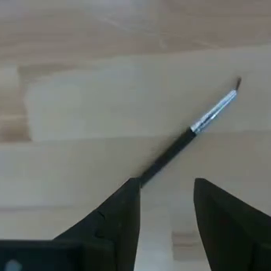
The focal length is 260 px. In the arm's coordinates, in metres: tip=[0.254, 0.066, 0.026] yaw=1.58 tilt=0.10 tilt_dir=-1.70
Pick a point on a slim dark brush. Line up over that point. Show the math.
Slim dark brush: at (193, 133)
Where the gripper would land: (168, 151)
Offset right in the image ≈ 0.014 m
Offset up in the image ≈ 0.011 m
Image right, in the arm's axes = (cos(yaw), sin(yaw)) = (cos(1.58), sin(1.58)) = (-0.009, 1.000)
Image up, in the arm's axes = (-sin(yaw), cos(yaw)) = (-1.000, -0.009)
Move = offset right · image right + offset up · image up = 0.014 · (-0.009, 1.000) + 0.011 · (-1.000, -0.009) = (-0.011, 0.014) m
New position = tip + move = (0.254, 0.066) + (-0.011, 0.014) = (0.243, 0.080) m
Length of the move = √((-0.011)² + 0.014²) = 0.018 m
Lined up before the move (within 0.02 m)? 0.018 < 0.02, so yes
